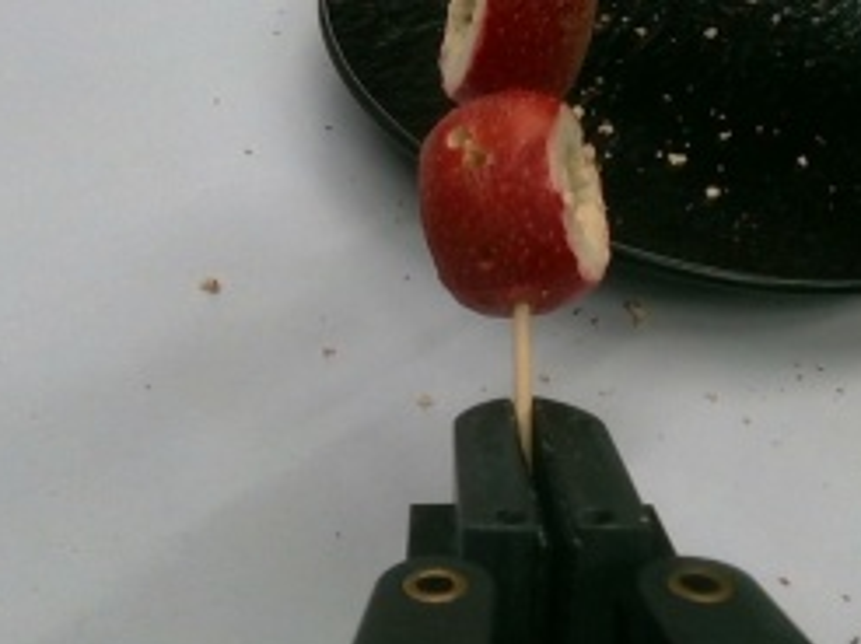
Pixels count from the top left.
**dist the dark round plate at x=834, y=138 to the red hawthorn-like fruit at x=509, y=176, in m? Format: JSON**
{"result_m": 0.17}

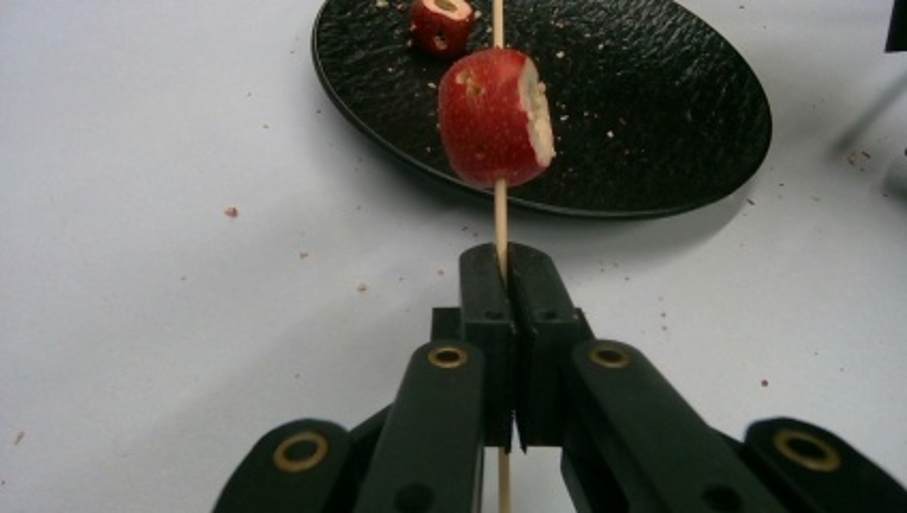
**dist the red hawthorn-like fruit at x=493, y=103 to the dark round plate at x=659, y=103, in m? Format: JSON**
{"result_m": 0.17}

